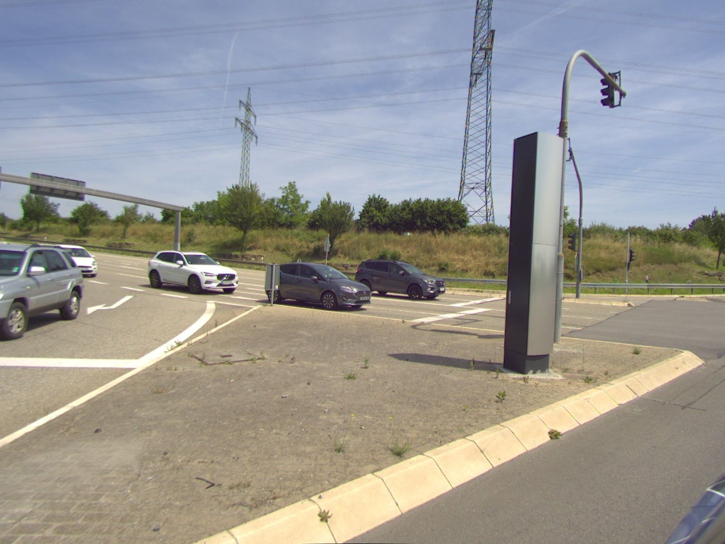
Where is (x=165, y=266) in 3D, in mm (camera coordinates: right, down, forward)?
(-8417, -229, 19172)

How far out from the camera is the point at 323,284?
48.2 feet

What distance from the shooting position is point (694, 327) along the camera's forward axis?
12.6 metres

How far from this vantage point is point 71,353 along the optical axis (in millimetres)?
7051

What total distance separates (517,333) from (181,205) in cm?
7098

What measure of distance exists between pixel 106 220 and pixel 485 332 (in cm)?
8018

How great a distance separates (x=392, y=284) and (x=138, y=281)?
41.0ft

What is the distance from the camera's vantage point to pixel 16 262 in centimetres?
929

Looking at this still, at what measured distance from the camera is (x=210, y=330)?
8.52 meters

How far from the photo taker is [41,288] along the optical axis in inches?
355

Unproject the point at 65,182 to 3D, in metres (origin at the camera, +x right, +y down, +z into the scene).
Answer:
(-30.51, -8.82, 45.93)

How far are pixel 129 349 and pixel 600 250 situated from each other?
135 feet

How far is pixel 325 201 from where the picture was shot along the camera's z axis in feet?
152

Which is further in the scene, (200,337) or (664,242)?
(664,242)

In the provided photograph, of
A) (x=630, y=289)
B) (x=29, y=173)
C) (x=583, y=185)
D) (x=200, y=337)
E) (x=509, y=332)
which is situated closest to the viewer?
(x=509, y=332)

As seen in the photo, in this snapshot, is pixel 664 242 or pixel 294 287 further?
pixel 664 242

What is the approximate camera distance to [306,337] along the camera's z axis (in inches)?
315

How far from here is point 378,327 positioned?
9455mm

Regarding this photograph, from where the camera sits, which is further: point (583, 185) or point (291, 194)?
point (291, 194)

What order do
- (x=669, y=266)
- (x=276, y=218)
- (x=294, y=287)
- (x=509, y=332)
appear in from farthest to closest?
(x=276, y=218), (x=669, y=266), (x=294, y=287), (x=509, y=332)

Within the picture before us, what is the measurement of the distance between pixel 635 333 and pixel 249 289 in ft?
51.5

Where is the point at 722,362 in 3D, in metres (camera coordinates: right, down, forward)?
(5.91, 1.44, 7.45)

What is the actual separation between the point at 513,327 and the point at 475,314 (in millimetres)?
8709
